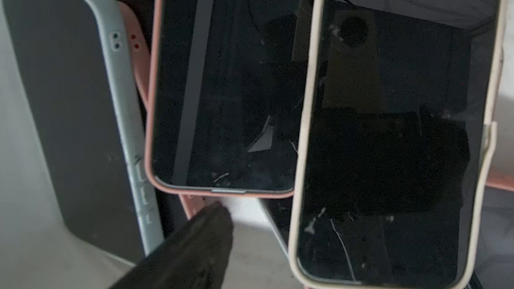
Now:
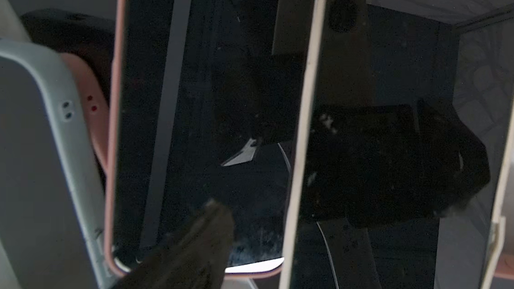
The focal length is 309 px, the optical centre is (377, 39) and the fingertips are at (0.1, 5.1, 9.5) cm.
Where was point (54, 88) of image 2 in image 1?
[107, 19]
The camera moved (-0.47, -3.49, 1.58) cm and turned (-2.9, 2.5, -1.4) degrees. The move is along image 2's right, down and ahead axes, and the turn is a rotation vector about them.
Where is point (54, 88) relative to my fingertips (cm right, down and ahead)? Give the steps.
Match in image 1: (107, 19)
Lens distortion: small
Without the rotation = (107, 19) rotated by (2.9, -2.5, 1.4) degrees = (82, -5)
Disparity in y = -5 - 88 = -93 px
Pixels from centre = -5 - 39 = -44 px
Depth = (focal length * move down - pixels from centre * move ahead) / disparity = (309 * (-3.49) - (-44) * 1.58) / (-93) = (-1078.41 - (-69.52)) / (-93) = -1008.89 / (-93) = 10.8 cm
Right of the camera = (x - centre x) * depth / focal length = (54 - 377) * 10.8 / 309 = -11.3 cm
Down from the camera = (y - centre y) * depth / focal length = (88 - 39) * 10.8 / 309 = 1.7 cm
Offset = (right, down, depth) - fingertips = (-11.3, 1.7, 10.8) - (0.1, 5.1, 9.5) = (-11.4, -3.4, 1.3) cm
Between the fingers? no
